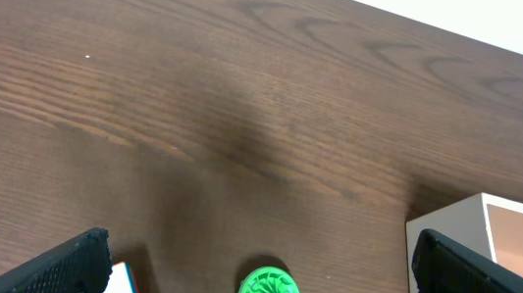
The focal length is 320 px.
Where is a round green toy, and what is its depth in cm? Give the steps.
Pixel: (269, 289)
Endpoints: (239, 288), (297, 288)
Span in pixels = 297 - 239 = 58 px
Physical span ~ 4.8 cm
Depth = focal length * physical span / span in pixels = 320 * 4.8 / 58 = 26.5 cm
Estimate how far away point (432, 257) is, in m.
0.09
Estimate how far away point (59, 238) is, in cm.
26.3
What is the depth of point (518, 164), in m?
0.43
